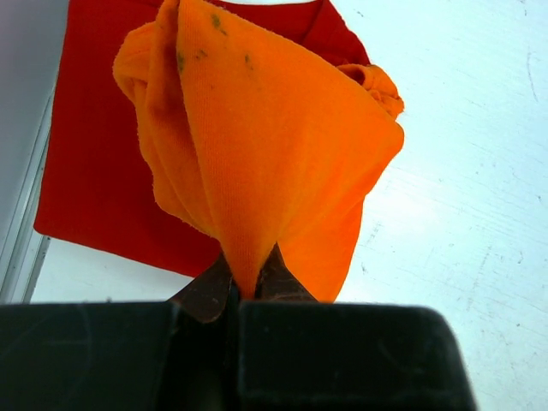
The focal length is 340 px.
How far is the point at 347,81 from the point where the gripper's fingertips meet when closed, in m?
0.088

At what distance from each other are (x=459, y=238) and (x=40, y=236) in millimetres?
381

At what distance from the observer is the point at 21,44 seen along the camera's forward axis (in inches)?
10.23

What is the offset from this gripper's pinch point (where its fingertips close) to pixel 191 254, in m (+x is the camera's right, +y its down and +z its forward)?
(-0.059, 0.022, 0.135)

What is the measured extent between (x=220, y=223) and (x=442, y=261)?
26.4 centimetres

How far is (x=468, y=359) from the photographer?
1.055ft

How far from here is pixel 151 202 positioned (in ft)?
0.903

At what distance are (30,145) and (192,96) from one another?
0.913 feet

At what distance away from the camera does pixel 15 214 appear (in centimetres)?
32.4

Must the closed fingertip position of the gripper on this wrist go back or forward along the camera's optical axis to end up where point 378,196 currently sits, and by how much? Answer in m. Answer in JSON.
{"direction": "forward", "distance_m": 0.142}

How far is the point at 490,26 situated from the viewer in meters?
0.269

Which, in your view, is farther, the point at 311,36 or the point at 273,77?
the point at 311,36

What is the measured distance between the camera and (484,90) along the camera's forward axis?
278mm

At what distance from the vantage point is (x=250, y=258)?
10.9cm

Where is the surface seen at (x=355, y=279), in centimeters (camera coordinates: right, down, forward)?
(8.0, 6.4, 30.3)

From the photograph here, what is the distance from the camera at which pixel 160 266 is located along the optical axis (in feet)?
0.939

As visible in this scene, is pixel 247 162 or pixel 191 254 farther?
pixel 191 254

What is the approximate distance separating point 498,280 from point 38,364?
14.49 inches

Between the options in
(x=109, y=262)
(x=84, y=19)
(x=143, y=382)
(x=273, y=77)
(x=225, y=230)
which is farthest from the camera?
(x=109, y=262)

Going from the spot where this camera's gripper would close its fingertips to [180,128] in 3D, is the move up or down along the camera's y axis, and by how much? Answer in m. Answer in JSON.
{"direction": "up", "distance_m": 0.046}

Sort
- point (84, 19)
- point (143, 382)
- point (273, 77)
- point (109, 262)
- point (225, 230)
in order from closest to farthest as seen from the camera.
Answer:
1. point (143, 382)
2. point (225, 230)
3. point (273, 77)
4. point (84, 19)
5. point (109, 262)

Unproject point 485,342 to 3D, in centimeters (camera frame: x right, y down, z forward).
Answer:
(21.0, 12.9, 31.9)

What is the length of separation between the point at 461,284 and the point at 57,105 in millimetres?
378

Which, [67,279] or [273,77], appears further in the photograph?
[67,279]

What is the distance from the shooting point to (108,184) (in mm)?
271

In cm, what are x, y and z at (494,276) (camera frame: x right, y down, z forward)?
(21.0, 6.2, 30.8)

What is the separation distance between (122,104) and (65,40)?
0.062 meters
